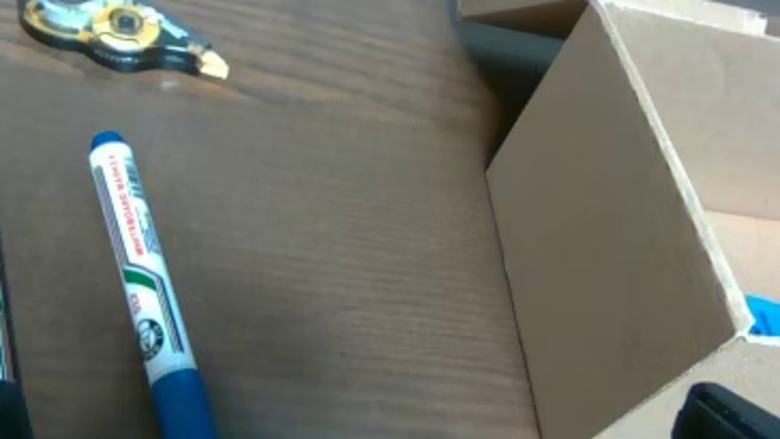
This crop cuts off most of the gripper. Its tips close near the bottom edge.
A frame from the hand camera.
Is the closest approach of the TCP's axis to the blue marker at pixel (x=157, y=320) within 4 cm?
No.
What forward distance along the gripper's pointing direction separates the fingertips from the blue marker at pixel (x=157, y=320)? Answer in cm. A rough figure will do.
10
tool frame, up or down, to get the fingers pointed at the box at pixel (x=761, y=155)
down
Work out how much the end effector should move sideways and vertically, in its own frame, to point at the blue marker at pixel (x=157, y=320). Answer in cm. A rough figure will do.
left: 6 / down: 6
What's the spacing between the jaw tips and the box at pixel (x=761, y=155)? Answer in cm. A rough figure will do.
30
